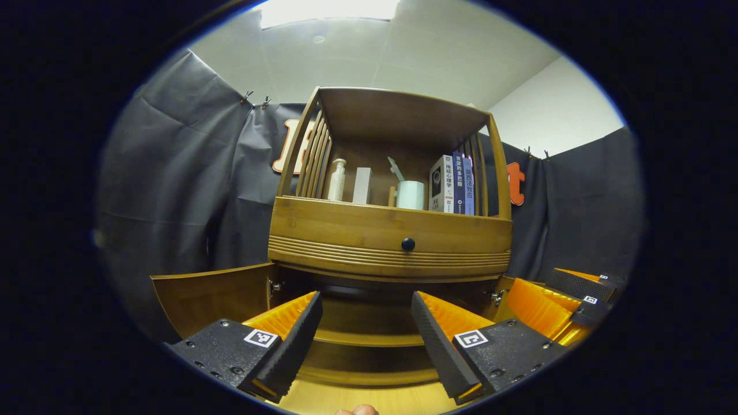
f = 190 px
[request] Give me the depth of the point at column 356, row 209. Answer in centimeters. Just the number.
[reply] 28.0
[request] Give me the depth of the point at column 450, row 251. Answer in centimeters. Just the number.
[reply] 27.7
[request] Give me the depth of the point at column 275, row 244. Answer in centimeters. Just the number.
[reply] 27.1
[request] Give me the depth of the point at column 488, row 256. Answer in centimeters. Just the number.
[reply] 27.8
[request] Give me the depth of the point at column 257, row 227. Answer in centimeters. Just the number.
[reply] 63.5
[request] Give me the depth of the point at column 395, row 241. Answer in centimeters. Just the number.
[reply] 27.8
